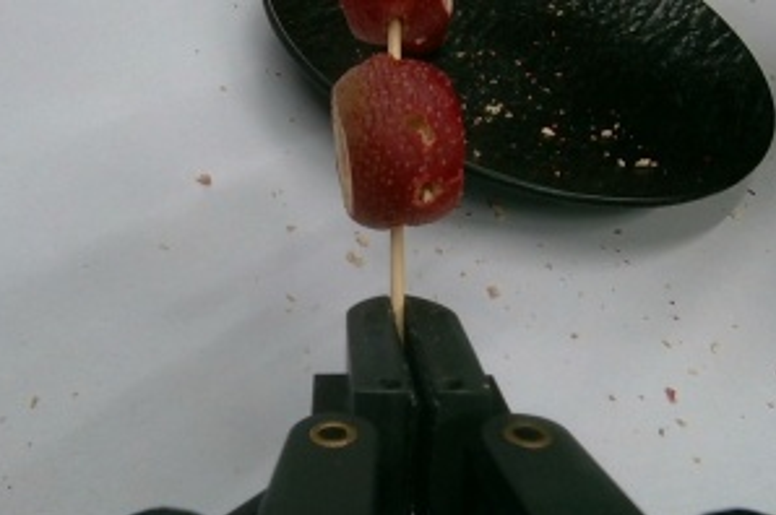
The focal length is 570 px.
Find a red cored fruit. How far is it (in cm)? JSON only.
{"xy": [397, 123], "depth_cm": 7.6}
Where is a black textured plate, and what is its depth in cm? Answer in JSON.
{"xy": [613, 87], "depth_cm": 23.3}
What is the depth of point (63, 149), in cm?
17.6
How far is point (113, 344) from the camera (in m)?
0.14
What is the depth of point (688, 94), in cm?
23.1
